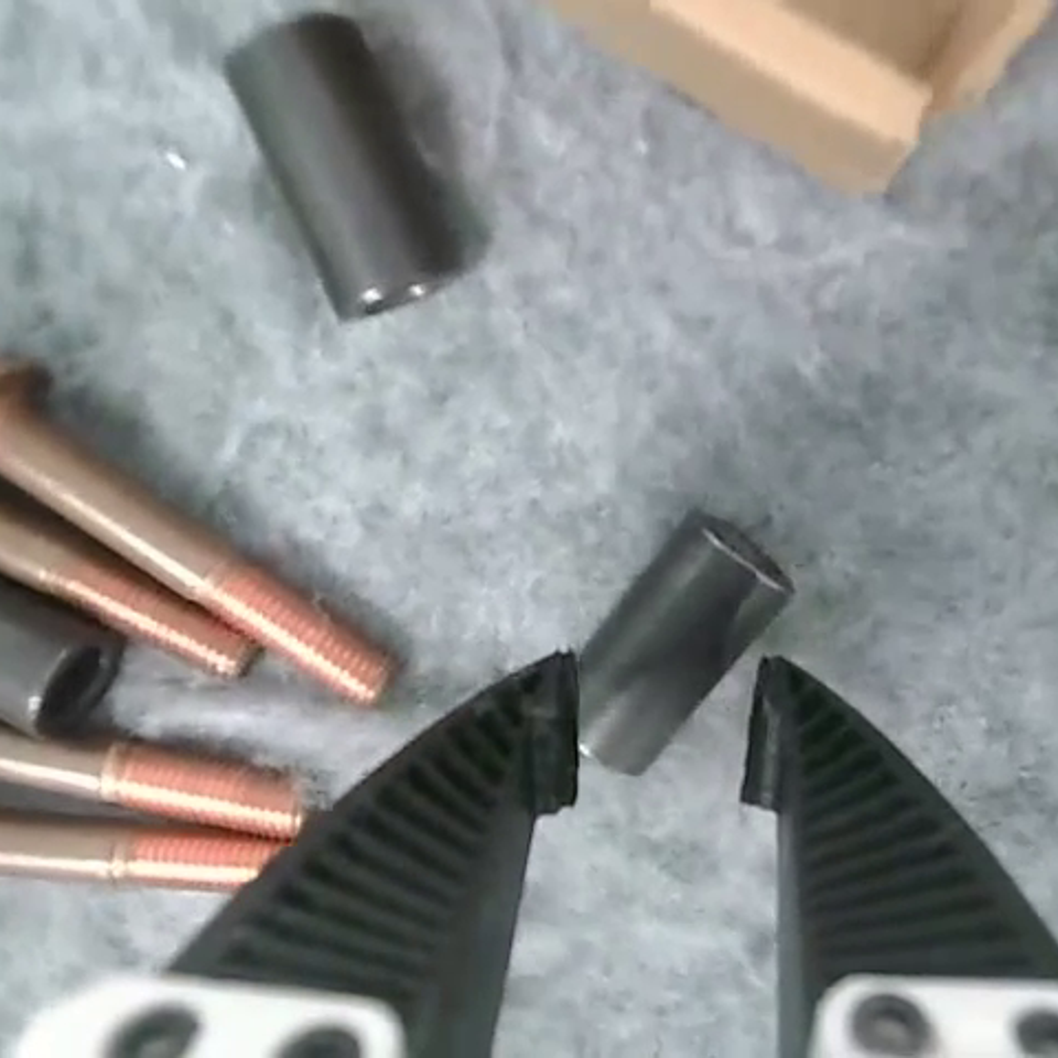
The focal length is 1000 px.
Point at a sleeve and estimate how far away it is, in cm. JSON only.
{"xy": [684, 640], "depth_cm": 13.6}
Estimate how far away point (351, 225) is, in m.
0.12
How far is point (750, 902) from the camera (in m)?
0.15
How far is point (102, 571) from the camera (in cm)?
14.9
